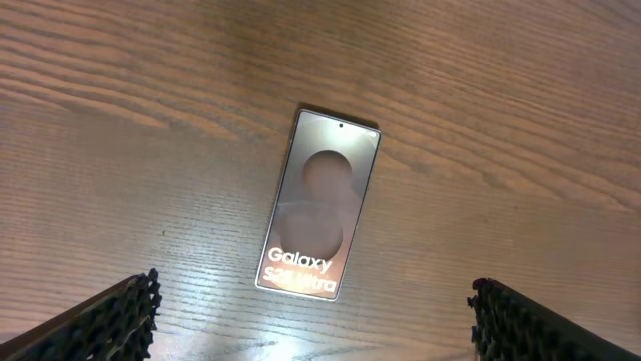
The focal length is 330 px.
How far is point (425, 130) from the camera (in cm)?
31.4
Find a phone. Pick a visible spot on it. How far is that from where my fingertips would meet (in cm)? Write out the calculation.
Where the fingertips would meet: at (319, 296), depth ≈ 9.5 cm
Phone: at (335, 144), depth ≈ 29.0 cm
Forward = object depth - fingertip depth = 29.0 - 9.5 = 19.5 cm
Right of the fingertips ≈ 1.2 cm
Down from the fingertips ≈ -6.6 cm
Straight-line distance = √(forward² + right² + down²) = √(19.5² + 1.2² + (-6.6)²) = 20.6 cm
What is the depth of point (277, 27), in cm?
27.7
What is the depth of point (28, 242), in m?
0.259
